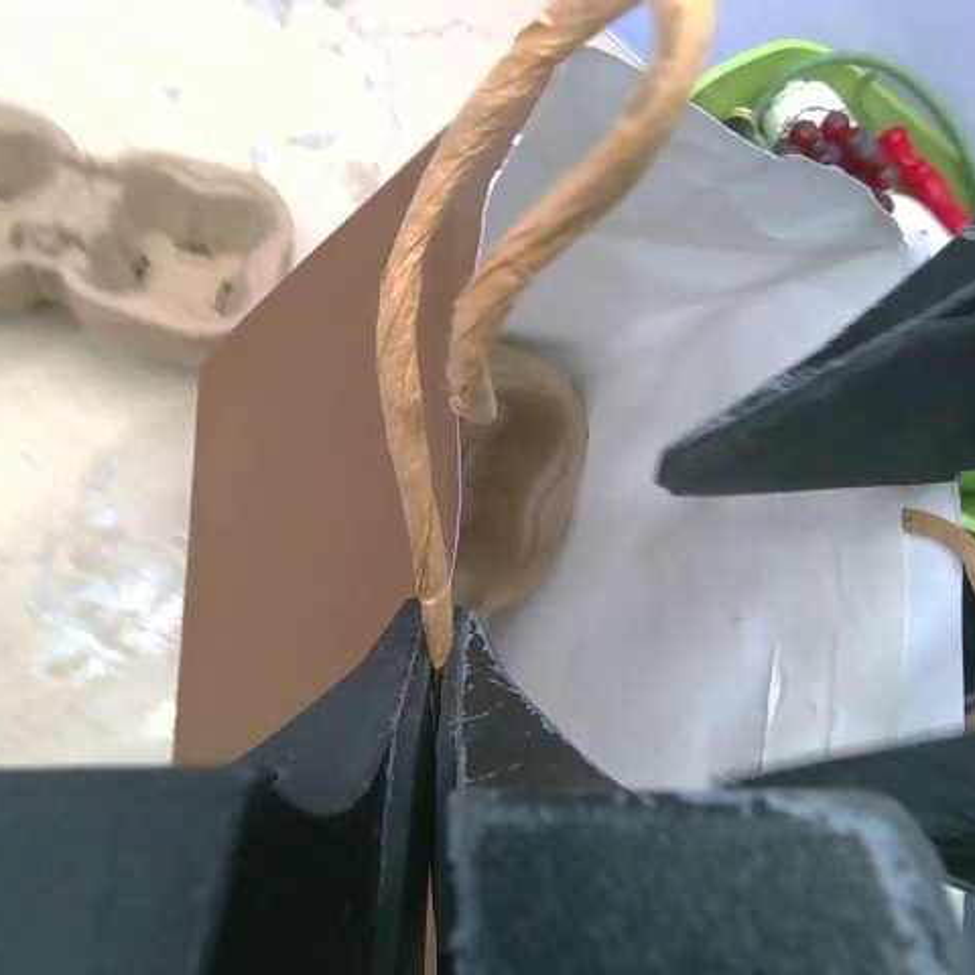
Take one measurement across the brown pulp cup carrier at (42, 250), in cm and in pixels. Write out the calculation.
Real size: about 8.8 cm
Edges: (25, 309), (73, 145)
Size in pixels = sqrt((73 - 25)^2 + (309 - 145)^2) = 171 px
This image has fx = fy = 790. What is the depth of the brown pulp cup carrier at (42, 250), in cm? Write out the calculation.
Depth = focal length * real size / size in pixels = 790 * 8.8 / 171 = 40.7 cm
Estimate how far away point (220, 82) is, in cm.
53.3
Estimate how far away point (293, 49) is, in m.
0.562
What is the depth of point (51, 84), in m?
0.498
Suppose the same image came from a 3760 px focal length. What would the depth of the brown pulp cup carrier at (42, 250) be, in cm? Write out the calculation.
Depth = focal length * real size / size in pixels = 3760 * 8.8 / 171 = 193.5 cm
